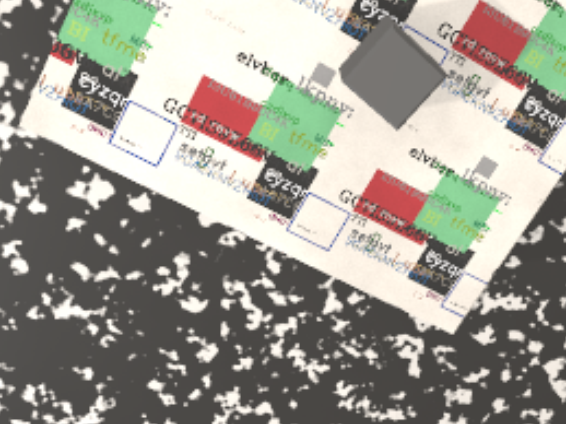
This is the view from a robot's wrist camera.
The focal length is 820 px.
The cube at column 392, row 73 sits 293 millimetres from the camera.
In the real scene, the spot at pixel column 154, row 38 and the cube at column 392, row 73 are separated by 91 millimetres, point to point.
Measured from the camera, the farther of the spot at pixel column 92, row 221 and the spot at pixel column 154, row 38 is the spot at pixel column 92, row 221.
The spot at pixel column 326, row 51 is at a depth of 318 millimetres.
